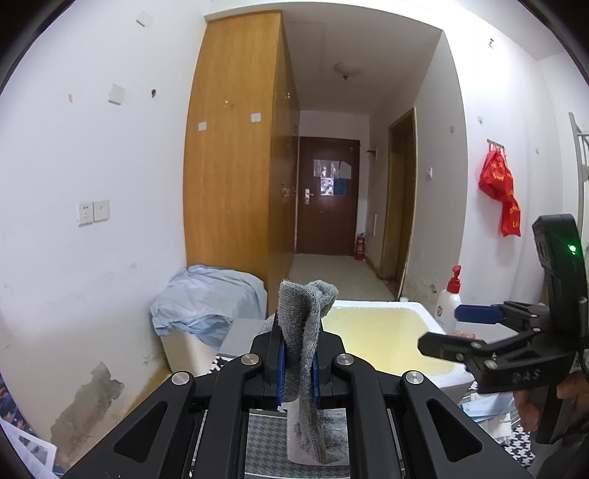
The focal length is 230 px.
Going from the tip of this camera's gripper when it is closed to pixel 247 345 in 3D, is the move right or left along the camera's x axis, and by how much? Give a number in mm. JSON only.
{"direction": "left", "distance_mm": 102}

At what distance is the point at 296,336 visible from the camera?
0.298 feet

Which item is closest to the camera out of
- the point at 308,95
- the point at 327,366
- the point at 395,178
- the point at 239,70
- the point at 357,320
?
the point at 327,366

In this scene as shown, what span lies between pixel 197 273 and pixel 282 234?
3.009 feet

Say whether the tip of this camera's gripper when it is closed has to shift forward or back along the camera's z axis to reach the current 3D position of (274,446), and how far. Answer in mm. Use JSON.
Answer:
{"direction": "forward", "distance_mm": 93}

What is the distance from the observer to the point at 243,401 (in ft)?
0.214

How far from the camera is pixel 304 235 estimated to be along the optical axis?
3.947 m

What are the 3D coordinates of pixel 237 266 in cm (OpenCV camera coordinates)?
(-38.3, 6.8, 145.1)

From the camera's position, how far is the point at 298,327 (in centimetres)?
9.1

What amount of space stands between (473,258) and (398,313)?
1.418 m

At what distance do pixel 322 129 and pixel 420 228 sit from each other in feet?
8.613

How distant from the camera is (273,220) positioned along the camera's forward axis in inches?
61.65

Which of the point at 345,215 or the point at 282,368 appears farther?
the point at 345,215

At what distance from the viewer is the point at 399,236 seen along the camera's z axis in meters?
2.707

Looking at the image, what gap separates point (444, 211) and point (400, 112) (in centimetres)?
146.1

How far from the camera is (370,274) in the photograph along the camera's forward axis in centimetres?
309.9

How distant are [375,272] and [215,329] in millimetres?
2606

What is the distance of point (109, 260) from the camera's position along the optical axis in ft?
2.422

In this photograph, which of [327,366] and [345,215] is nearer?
[327,366]

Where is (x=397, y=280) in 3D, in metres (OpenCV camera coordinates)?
(1.228, 0.296, 2.562)

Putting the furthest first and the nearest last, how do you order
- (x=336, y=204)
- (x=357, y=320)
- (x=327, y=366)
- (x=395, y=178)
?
1. (x=336, y=204)
2. (x=395, y=178)
3. (x=357, y=320)
4. (x=327, y=366)

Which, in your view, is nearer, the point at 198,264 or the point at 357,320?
the point at 357,320

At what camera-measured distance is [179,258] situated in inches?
53.55

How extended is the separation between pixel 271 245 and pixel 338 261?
7.622ft

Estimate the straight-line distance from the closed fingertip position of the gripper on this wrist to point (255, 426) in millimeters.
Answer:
251

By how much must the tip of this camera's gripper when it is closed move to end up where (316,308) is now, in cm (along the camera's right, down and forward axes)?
(0.8, -1.4, -4.3)

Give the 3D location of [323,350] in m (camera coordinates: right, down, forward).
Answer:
(0.011, 0.037, 0.084)
